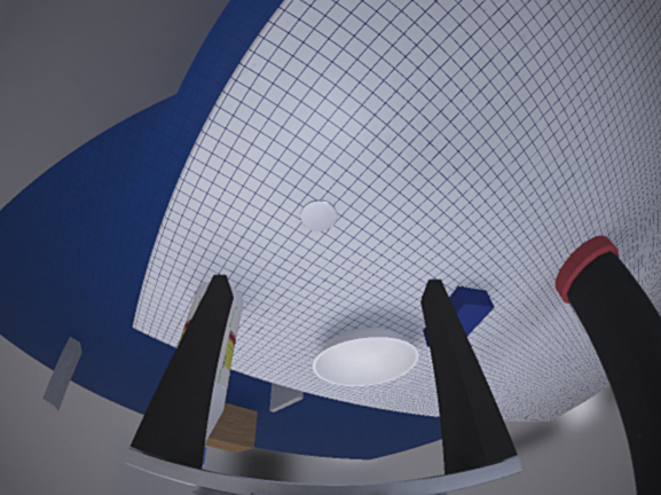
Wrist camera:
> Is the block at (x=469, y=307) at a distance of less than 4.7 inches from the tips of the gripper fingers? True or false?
false
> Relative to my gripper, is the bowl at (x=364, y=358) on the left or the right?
right
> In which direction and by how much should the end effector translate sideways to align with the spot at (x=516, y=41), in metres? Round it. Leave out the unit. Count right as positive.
0.11
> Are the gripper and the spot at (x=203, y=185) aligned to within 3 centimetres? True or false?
false
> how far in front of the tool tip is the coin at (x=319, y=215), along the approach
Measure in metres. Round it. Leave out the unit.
0.07
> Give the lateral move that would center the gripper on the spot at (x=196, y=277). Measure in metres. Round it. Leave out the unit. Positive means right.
-0.11
